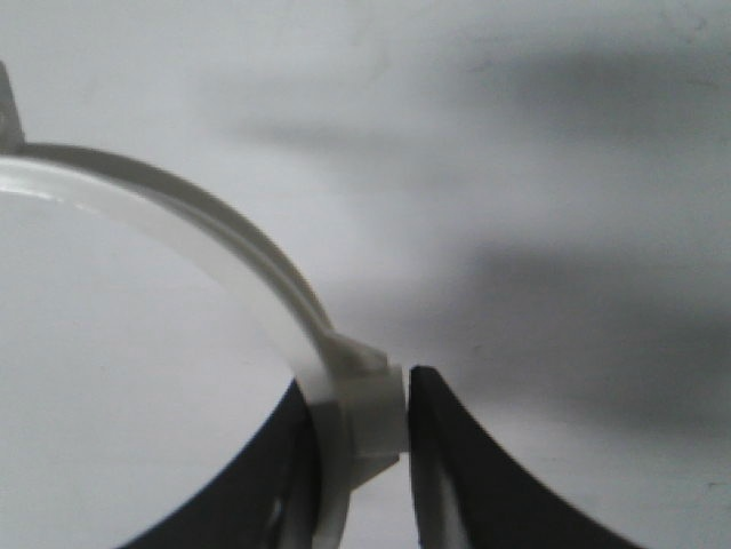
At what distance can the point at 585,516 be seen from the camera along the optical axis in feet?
0.216

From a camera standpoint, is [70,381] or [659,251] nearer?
[659,251]

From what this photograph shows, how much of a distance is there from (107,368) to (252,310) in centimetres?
14.3

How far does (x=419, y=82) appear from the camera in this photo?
0.174 meters

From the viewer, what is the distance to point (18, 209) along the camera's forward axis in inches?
8.01

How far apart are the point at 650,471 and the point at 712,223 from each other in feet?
0.283

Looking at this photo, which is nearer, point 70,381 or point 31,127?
point 31,127

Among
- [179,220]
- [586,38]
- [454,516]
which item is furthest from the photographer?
[586,38]

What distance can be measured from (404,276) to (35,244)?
0.440 ft

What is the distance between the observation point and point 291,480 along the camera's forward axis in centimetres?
7.7

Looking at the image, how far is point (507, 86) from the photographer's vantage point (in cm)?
17.1

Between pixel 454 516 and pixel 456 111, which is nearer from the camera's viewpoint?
pixel 454 516

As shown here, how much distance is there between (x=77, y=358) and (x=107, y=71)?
10.6cm

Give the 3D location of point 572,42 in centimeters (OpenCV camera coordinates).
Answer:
(6.2, -6.4, 16.6)

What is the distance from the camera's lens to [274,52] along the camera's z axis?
17.8 centimetres

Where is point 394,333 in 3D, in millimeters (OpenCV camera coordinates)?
(11, 25, 194)

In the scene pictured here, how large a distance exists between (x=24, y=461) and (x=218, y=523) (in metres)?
0.210

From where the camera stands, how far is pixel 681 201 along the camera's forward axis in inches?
6.79

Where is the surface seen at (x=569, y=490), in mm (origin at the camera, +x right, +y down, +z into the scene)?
(73, 80, 200)

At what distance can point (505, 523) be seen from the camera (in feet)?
0.211

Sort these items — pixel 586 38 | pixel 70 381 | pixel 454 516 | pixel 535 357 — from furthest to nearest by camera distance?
pixel 70 381, pixel 535 357, pixel 586 38, pixel 454 516

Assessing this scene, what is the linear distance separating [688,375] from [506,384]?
57 mm

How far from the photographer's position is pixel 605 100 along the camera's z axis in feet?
0.553
